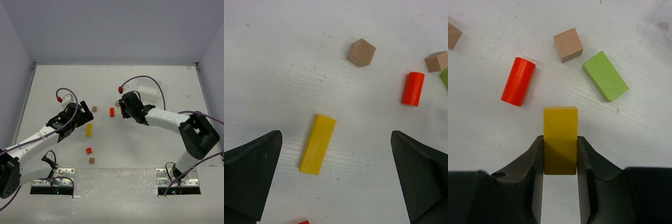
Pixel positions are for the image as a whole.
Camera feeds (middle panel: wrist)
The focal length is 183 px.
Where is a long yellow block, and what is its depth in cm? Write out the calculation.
Position in the image: (317, 144)
Opposite edges: (307, 173), (326, 116)
Size in the image = √((326 - 307)² + (173 - 116)²) = 60 px
Physical size ≈ 7.6 cm
Distance = focal length · physical size / size in the image = 183 · 7.6 / 60 = 23.2 cm
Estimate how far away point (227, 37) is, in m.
0.19
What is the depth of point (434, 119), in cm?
32.3
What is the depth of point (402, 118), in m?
0.29
